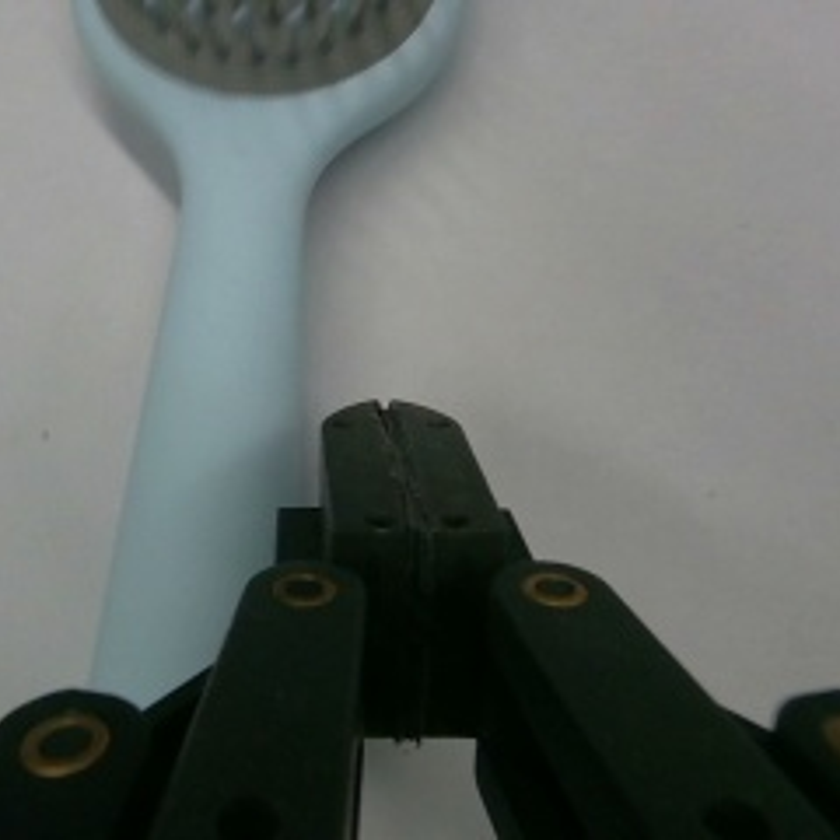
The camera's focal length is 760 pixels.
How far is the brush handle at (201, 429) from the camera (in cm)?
10.6
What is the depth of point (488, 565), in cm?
7.5
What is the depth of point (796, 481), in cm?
12.3
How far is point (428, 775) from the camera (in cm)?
10.9
